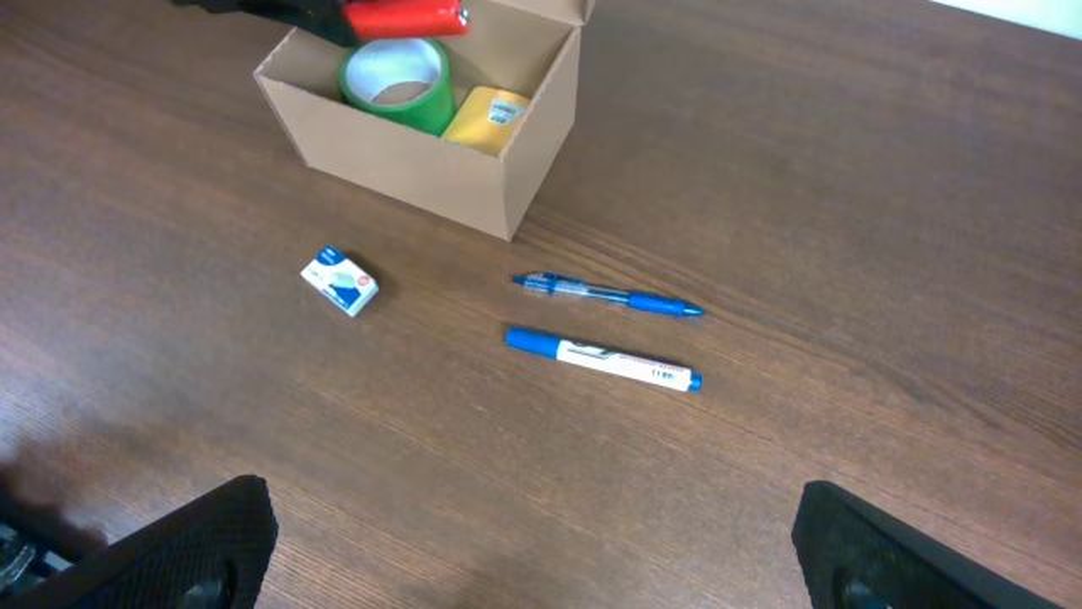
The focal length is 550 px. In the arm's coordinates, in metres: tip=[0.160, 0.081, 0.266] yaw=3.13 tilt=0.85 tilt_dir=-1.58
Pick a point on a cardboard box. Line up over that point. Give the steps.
Cardboard box: at (516, 56)
Where the gripper would land: (540, 536)
Error right in the image ≈ -0.020 m
Error up in the image ≈ 0.355 m
Image right, in the arm's axes = (cos(yaw), sin(yaw)) = (cos(3.13), sin(3.13)) = (-1.000, 0.012)
Image up, in the arm's axes = (-sin(yaw), cos(yaw)) = (-0.012, -1.000)
Move = error right * image right + error up * image up = -0.020 * (-1.000, 0.012) + 0.355 * (-0.012, -1.000) = (0.016, -0.355) m
Goal = tip + move = (0.160, 0.081) + (0.016, -0.355) = (0.176, -0.274) m
Distance to move = sqrt(0.016^2 + (-0.355)^2) = 0.355 m
Lined up before moving (within 0.02 m)? 0.355 >= 0.02, so no
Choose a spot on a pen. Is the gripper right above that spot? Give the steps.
Pen: at (666, 374)
Where the gripper would land: (540, 536)
Error right in the image ≈ 0.088 m
Error up in the image ≈ 0.103 m
Image right, in the arm's axes = (cos(yaw), sin(yaw)) = (cos(3.13), sin(3.13)) = (-1.000, 0.012)
Image up, in the arm's axes = (-sin(yaw), cos(yaw)) = (-0.012, -1.000)
Move = error right * image right + error up * image up = 0.088 * (-1.000, 0.012) + 0.103 * (-0.012, -1.000) = (-0.089, -0.102) m
Goal = tip + move = (0.160, 0.081) + (-0.089, -0.102) = (0.071, -0.021) m
Distance to move = sqrt((-0.089)^2 + (-0.102)^2) = 0.135 m
Lined up (within 0.02 m)? 0.135 >= 0.02, so no
